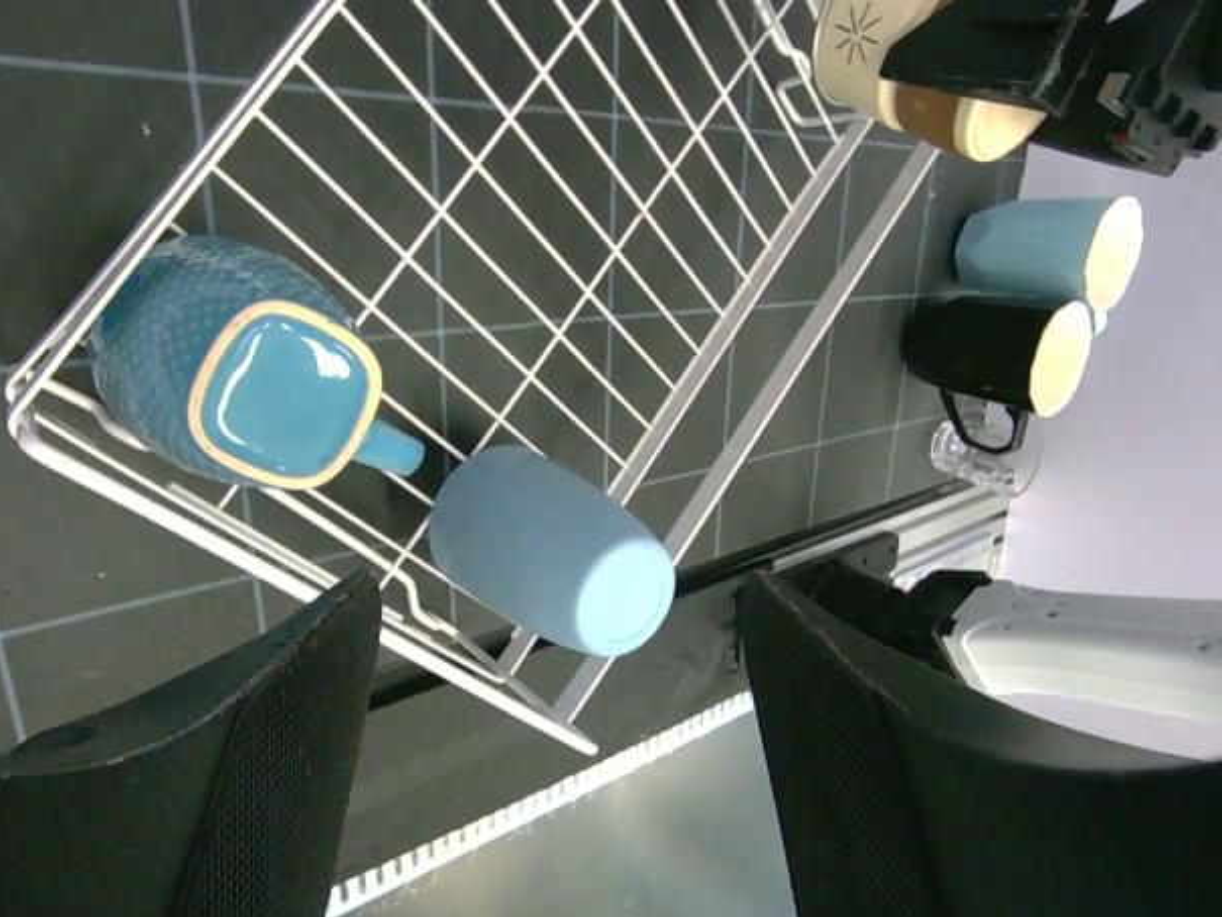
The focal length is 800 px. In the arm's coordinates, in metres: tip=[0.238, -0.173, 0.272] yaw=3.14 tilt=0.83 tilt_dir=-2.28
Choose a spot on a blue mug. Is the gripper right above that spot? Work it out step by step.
Blue mug: at (227, 362)
Where the gripper would land: (346, 466)
Offset right in the picture ~ -0.030 m
Offset up in the picture ~ 0.033 m
Picture right, in the arm's axes = (cos(yaw), sin(yaw)) = (cos(3.14), sin(3.14)) = (-1.000, 0.002)
Picture up, in the arm's axes = (-sin(yaw), cos(yaw)) = (-0.002, -1.000)
Move = offset right * picture right + offset up * picture up = -0.030 * (-1.000, 0.002) + 0.033 * (-0.002, -1.000) = (0.030, -0.033) m
Target = tip + move = (0.238, -0.173) + (0.030, -0.033) = (0.268, -0.206) m
Length of the move = sqrt(0.030**2 + (-0.033)**2) = 0.045 m
Lined up (within 0.02 m)? 0.045 >= 0.02, so no
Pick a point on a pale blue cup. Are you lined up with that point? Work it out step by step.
Pale blue cup: at (524, 534)
Where the gripper would land: (346, 466)
Offset right in the picture ~ 0.086 m
Offset up in the picture ~ -0.050 m
Picture right, in the arm's axes = (cos(yaw), sin(yaw)) = (cos(3.14), sin(3.14)) = (-1.000, 0.002)
Picture up, in the arm's axes = (-sin(yaw), cos(yaw)) = (-0.002, -1.000)
Move = offset right * picture right + offset up * picture up = 0.086 * (-1.000, 0.002) + (-0.050) * (-0.002, -1.000) = (-0.086, 0.050) m
Target = tip + move = (0.238, -0.173) + (-0.086, 0.050) = (0.152, -0.123) m
Length of the move = sqrt((-0.086)**2 + 0.050**2) = 0.099 m
Lined up (within 0.02 m)? 0.099 >= 0.02, so no
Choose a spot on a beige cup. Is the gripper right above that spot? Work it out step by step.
Beige cup: at (855, 35)
Where the gripper would land: (346, 466)
Offset right in the picture ~ 0.228 m
Offset up in the picture ~ 0.149 m
Picture right, in the arm's axes = (cos(yaw), sin(yaw)) = (cos(3.14), sin(3.14)) = (-1.000, 0.002)
Picture up, in the arm's axes = (-sin(yaw), cos(yaw)) = (-0.002, -1.000)
Move = offset right * picture right + offset up * picture up = 0.228 * (-1.000, 0.002) + 0.149 * (-0.002, -1.000) = (-0.228, -0.149) m
Target = tip + move = (0.238, -0.173) + (-0.228, -0.149) = (0.010, -0.322) m
Length of the move = sqrt((-0.228)**2 + (-0.149)**2) = 0.272 m
Lined up (within 0.02 m)? 0.272 >= 0.02, so no
